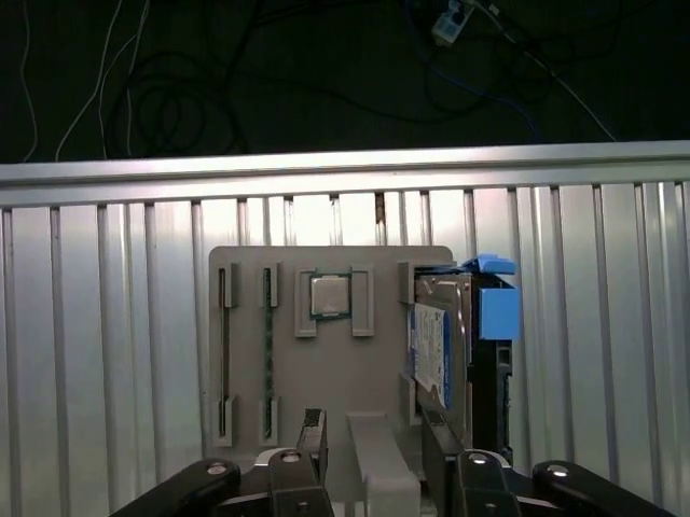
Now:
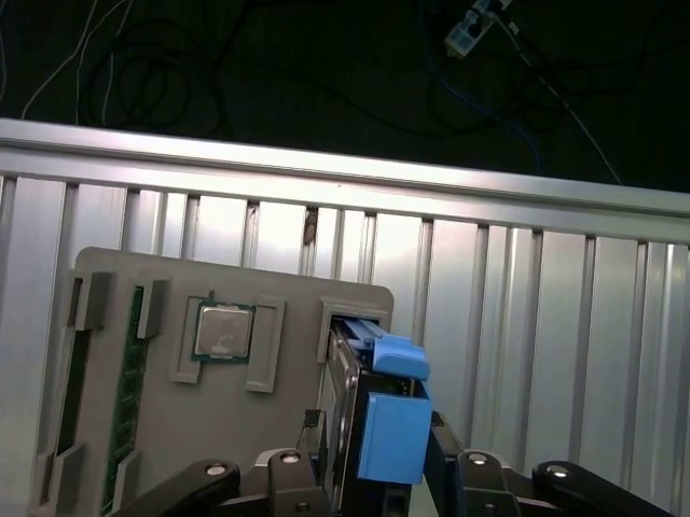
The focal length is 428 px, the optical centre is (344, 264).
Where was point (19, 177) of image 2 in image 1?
[155, 202]
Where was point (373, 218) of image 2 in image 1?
[426, 195]
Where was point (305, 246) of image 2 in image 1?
[377, 224]
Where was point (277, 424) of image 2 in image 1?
[378, 361]
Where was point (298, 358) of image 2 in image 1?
[387, 308]
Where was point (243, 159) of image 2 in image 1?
[321, 164]
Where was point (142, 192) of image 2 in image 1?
[248, 200]
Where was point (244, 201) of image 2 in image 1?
[327, 196]
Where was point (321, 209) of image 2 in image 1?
[386, 193]
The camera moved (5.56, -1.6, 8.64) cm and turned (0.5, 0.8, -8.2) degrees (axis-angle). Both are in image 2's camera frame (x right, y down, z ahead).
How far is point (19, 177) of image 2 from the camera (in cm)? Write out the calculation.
In image 1: (155, 202)
Lens distortion: small
Corrected for the turn = (155, 202) rotated by (-0.5, -0.8, 8.2) degrees = (159, 179)
Parallax in x = 159 - 19 = 140 px
Pixels from centre = 159 - 344 = -185 px
Depth = (focal length * move right - pixels from centre * move ahead) / parallax = (428 * 5.56 - (-185) * 8.64) / 140 = (2379.68 - (-1598.4)) / 140 = 3978.08 / 140 = 28.4 cm
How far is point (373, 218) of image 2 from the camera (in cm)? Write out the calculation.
In image 1: (426, 195)
Lens distortion: small
Corrected for the turn = (426, 195) rotated by (-0.5, -0.8, 8.2) degrees = (428, 211)
Parallax in x = 428 - 373 = 55 px
Pixels from centre = 428 - 344 = 84 px
Depth = (focal length * move right - pixels from centre * move ahead) / parallax = (428 * 5.56 - 84 * 8.64) / 55 = (2379.68 - 725.76) / 55 = 1653.92 / 55 = 30.1 cm
